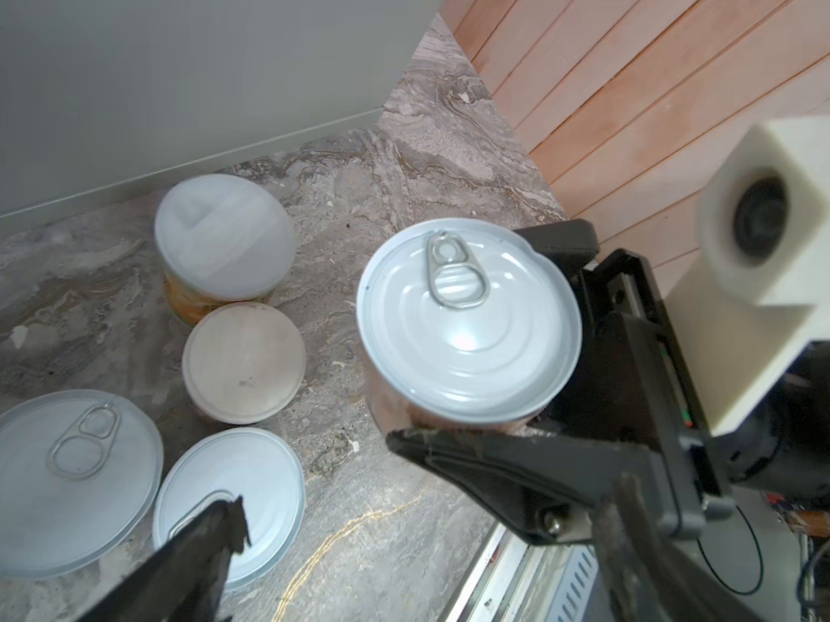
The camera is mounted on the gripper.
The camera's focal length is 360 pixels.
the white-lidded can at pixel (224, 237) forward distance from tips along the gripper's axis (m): 0.147
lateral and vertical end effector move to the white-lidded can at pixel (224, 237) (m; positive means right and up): (-0.107, 0.026)
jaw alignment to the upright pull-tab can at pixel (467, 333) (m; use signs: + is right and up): (0.020, 0.026)
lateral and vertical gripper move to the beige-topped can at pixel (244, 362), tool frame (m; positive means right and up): (-0.093, -0.032)
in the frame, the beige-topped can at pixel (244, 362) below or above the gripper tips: above
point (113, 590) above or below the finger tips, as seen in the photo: below
